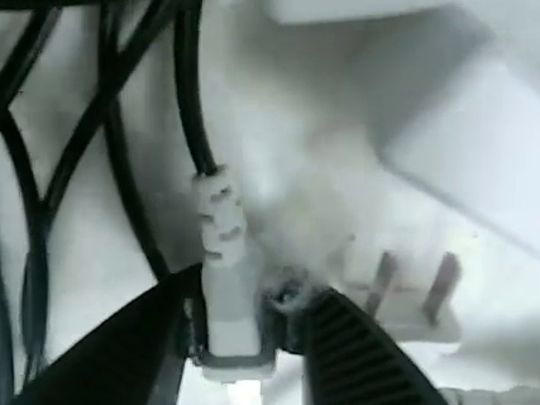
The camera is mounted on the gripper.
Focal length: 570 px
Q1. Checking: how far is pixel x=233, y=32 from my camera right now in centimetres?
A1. 9.8 cm

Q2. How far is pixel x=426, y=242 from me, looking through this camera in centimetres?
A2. 11.8 cm

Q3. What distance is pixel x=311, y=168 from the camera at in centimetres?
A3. 11.0 cm

